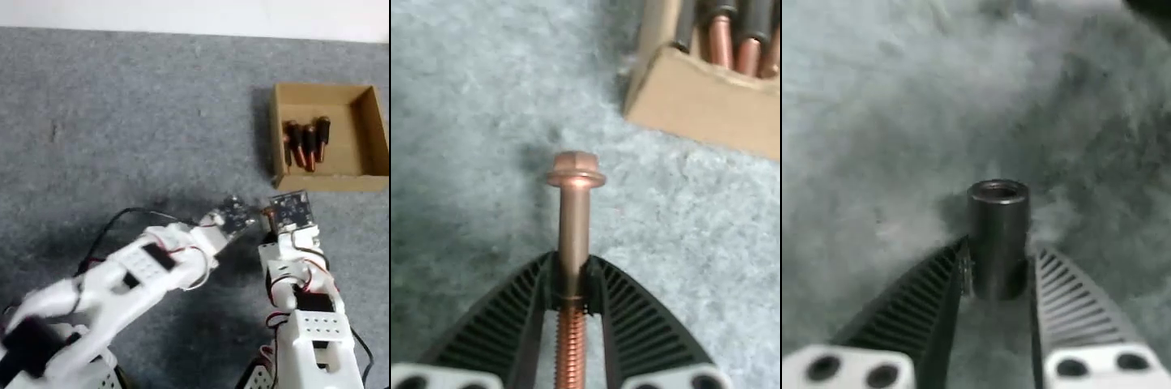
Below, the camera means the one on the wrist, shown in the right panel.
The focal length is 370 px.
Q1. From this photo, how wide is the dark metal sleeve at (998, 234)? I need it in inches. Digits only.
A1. 0.7

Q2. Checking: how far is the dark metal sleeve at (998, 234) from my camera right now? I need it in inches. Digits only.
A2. 4.4

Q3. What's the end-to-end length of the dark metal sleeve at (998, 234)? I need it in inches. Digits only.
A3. 1.5

